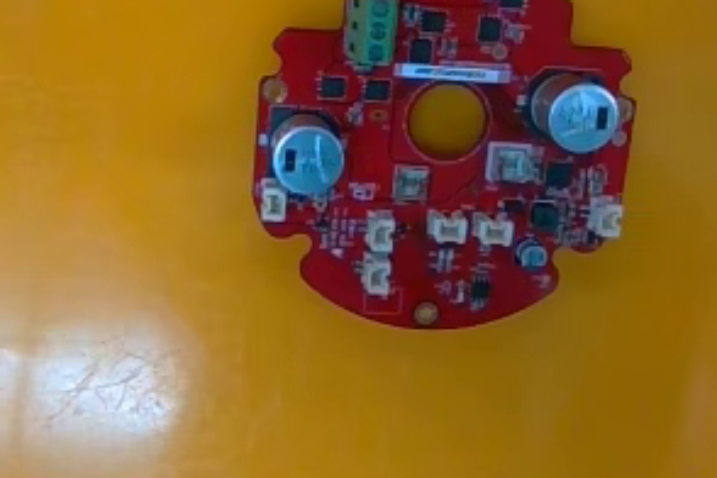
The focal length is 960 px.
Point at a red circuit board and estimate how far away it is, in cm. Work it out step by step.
Location: (396, 232)
Opposite edges: (257, 147), (627, 147)
Span in pixels = 627 - 257 = 370 px
Physical span: about 9.1 cm
Distance from the camera = focal length * physical span / span in pixels = 960 * 9.1 / 370 = 23.6 cm
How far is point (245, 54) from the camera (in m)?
0.231
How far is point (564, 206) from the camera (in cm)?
23.5
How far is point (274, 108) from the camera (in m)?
0.228
